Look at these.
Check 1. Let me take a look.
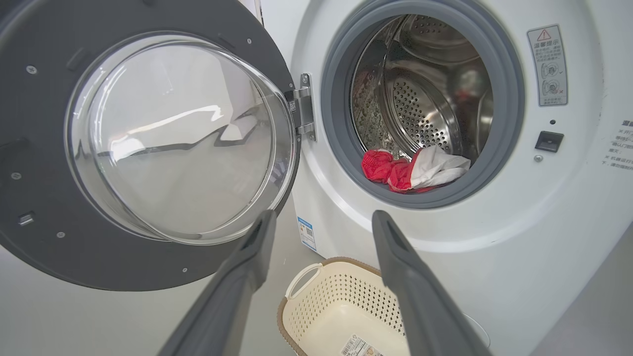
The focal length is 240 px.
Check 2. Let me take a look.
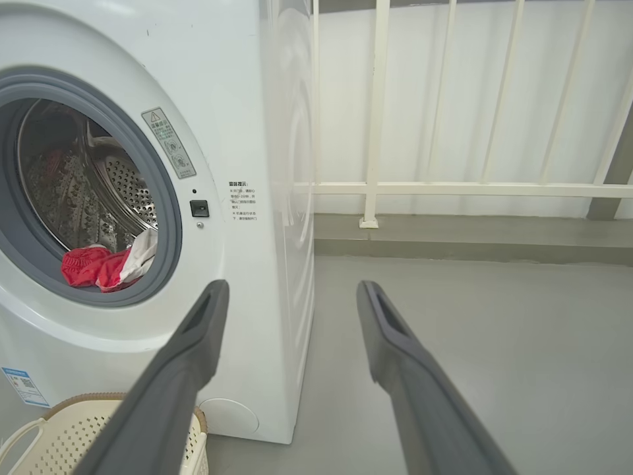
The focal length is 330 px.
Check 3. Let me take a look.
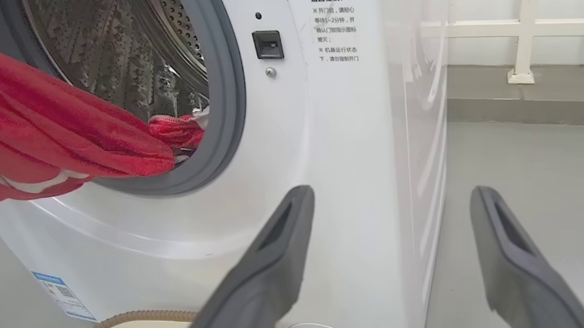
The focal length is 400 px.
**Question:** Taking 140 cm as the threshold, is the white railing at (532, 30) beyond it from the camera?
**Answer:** no

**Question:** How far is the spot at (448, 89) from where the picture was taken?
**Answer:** approx. 101.0 cm

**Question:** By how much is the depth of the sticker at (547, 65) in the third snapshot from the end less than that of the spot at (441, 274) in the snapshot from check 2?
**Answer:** 81.8 cm

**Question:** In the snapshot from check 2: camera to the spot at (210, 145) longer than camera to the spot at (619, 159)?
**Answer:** no

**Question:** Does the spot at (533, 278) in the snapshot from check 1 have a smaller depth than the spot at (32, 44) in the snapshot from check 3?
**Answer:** yes

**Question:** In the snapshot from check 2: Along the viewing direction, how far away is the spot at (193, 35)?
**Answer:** approx. 28.5 cm

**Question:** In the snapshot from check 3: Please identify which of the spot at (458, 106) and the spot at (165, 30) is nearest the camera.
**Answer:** the spot at (165, 30)

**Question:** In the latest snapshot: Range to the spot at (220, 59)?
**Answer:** approx. 32.8 cm

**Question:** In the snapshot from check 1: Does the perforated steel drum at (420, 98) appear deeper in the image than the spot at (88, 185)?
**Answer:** yes

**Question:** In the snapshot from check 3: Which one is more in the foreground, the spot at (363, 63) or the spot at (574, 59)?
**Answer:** the spot at (363, 63)

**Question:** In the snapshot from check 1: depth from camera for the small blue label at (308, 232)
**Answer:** approx. 72.7 cm

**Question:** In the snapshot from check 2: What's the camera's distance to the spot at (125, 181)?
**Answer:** approx. 74.9 cm

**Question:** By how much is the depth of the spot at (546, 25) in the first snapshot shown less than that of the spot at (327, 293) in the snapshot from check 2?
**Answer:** 74.6 cm

